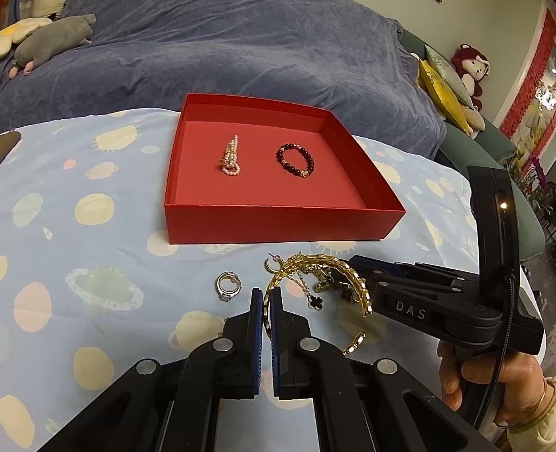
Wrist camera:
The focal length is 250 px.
**Question:** Quick one: the surface at [396, 182] nearer the lens than the surface at [61, 172]?
**Answer:** no

**Question:** Quick one: the surface at [307, 213] nearer the lens than the surface at [307, 50]?
**Answer:** yes

**Question:** Quick one: the surface at [374, 93] nearer the lens than the surface at [121, 367]?
**Answer:** no

**Question:** If you measured straight from the surface at [317, 27] to the surface at [307, 213] with a ruler, what would you get, in millimeters?
**Answer:** approximately 1278 mm

**Question:** Estimate depth: the surface at [317, 27]. Answer in millimeters.
**Answer:** approximately 961 mm

